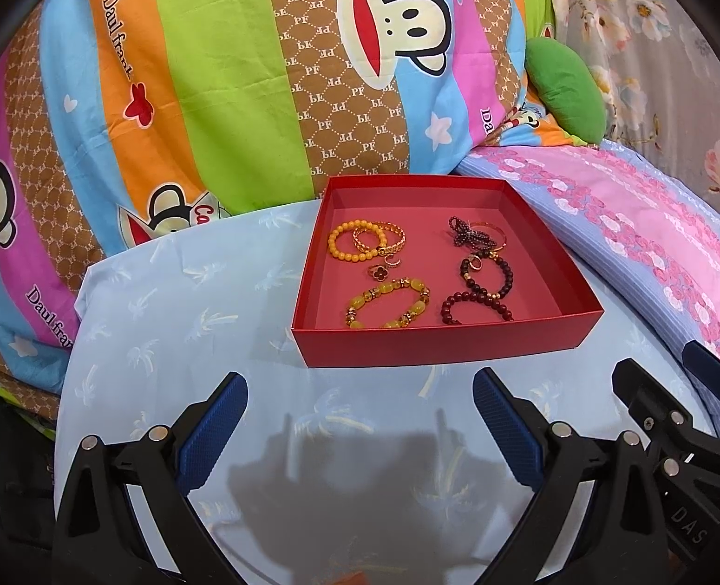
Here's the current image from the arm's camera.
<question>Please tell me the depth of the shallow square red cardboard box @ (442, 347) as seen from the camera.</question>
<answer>0.189 metres</answer>
